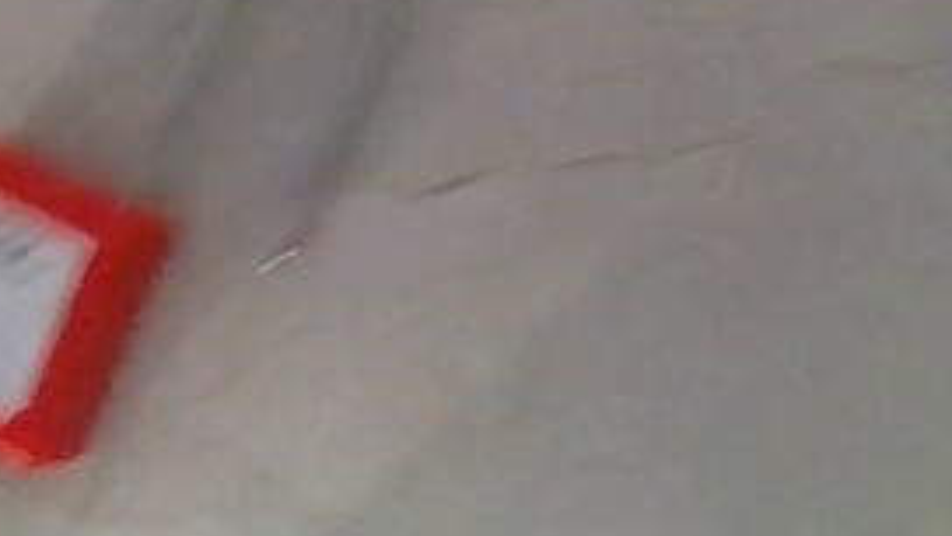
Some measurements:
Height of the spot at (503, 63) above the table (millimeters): 0
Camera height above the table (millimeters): 219
